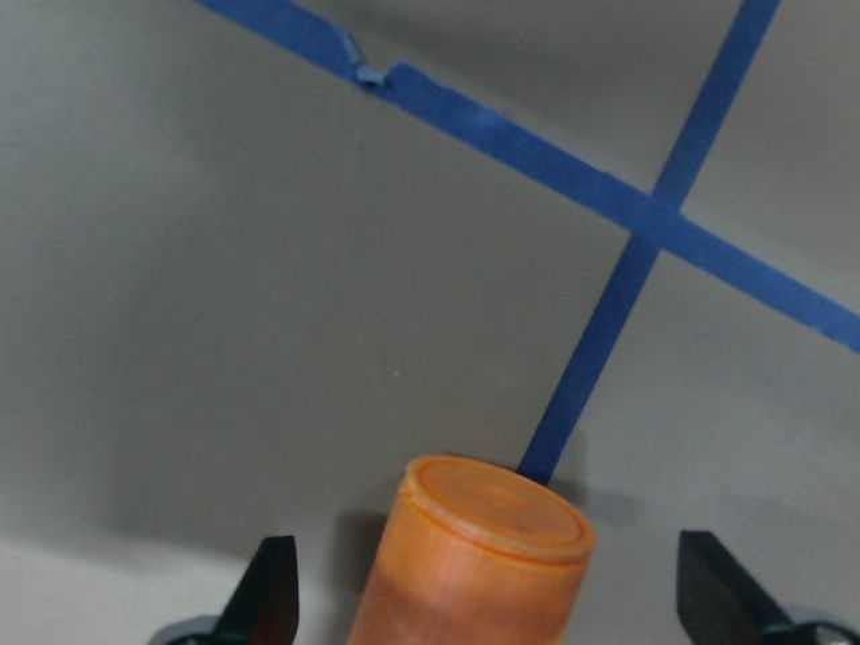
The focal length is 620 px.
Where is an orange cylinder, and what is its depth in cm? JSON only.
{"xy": [481, 561], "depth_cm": 14.0}
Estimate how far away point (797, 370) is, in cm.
19.6
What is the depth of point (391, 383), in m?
0.18
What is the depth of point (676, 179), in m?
0.18
